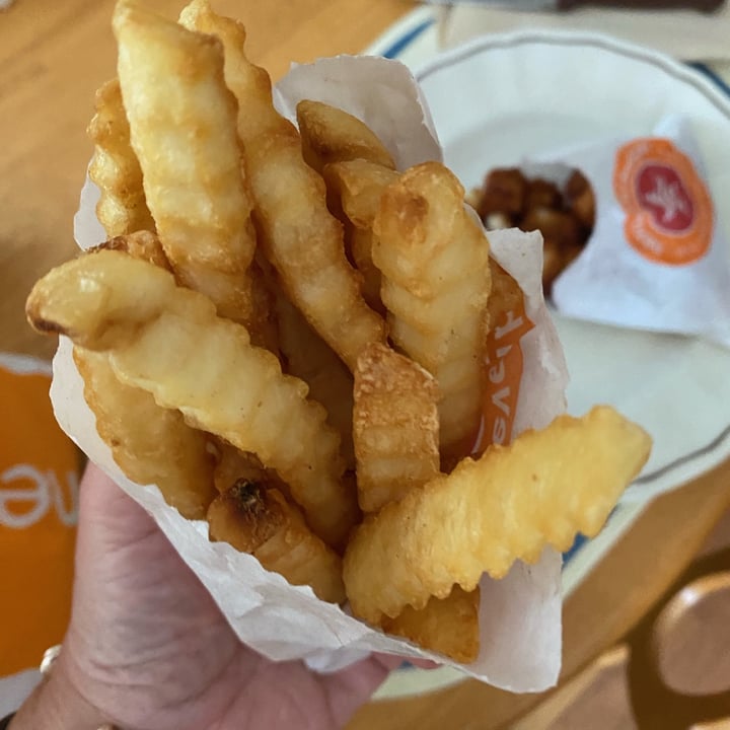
Of the pair the crinkle cut french fry at pixel column 200, row 372 and the white paper wrapper at pixel column 537, row 402, the one farther out is the white paper wrapper.
The point at column 590, row 393 has a depth from the camera of 0.412 m.
From the look of it, the point at column 311, row 475 is 0.256 m from the camera.
In camera coordinates, the point at column 451, row 235 has a depth of 0.238 m.
The camera is separated from the point at column 365, row 448 by 0.251 m.
Measured point to point, the crinkle cut french fry at pixel column 200, row 372 and the white paper wrapper at pixel column 537, row 402 are 0.085 m apart.
Taking depth into account, the point at column 590, row 393 and the point at column 451, row 235 are 0.188 m apart.
